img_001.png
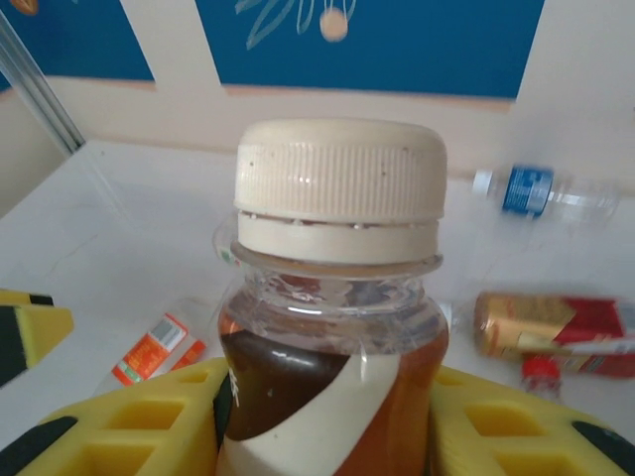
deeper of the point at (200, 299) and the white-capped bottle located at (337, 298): point at (200, 299)
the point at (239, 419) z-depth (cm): 6.7
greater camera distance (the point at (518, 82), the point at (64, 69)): point at (64, 69)
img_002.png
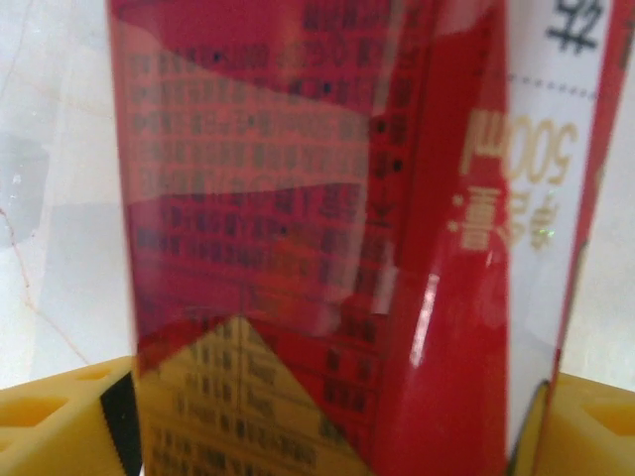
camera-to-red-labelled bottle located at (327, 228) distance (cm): 5.0
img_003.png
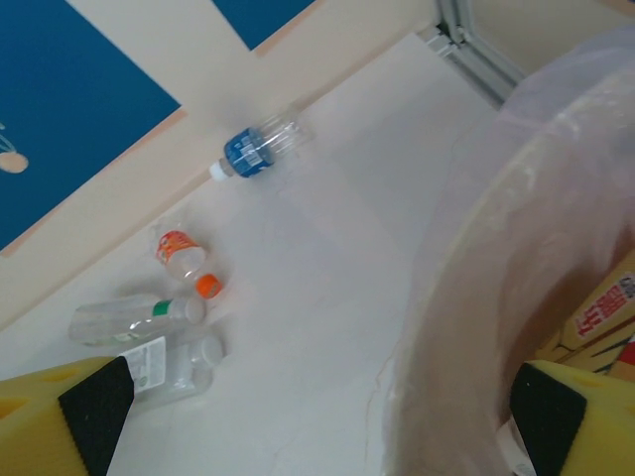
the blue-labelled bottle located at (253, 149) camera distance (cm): 55.6
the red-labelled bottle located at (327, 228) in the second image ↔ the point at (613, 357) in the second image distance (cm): 8.3
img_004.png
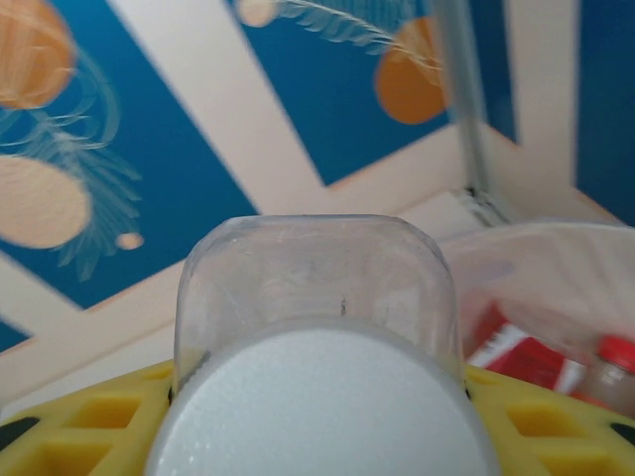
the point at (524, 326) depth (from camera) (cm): 27.5
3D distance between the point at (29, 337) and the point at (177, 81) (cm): 61.9
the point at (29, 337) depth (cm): 78.3
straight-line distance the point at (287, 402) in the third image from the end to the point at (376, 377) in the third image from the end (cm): 1.4
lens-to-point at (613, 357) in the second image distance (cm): 8.9
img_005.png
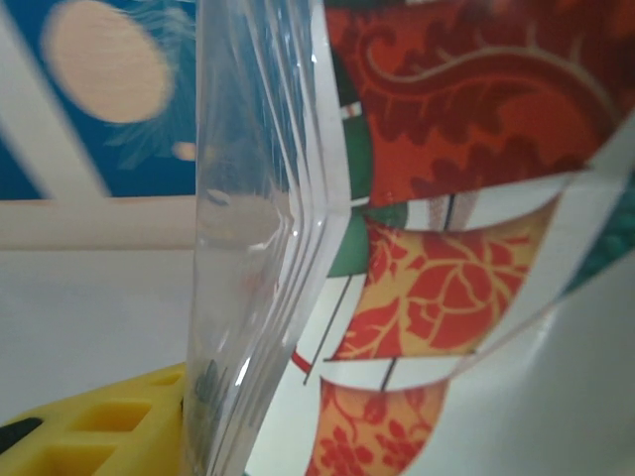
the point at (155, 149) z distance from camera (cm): 63.7
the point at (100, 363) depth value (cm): 59.9
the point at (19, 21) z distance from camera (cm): 51.9
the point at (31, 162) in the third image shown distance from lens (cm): 54.0
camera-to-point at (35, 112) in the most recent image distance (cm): 61.1
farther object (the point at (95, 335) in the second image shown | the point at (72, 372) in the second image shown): point at (95, 335) in the second image shown
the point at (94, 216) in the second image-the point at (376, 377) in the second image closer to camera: point at (376, 377) in the second image
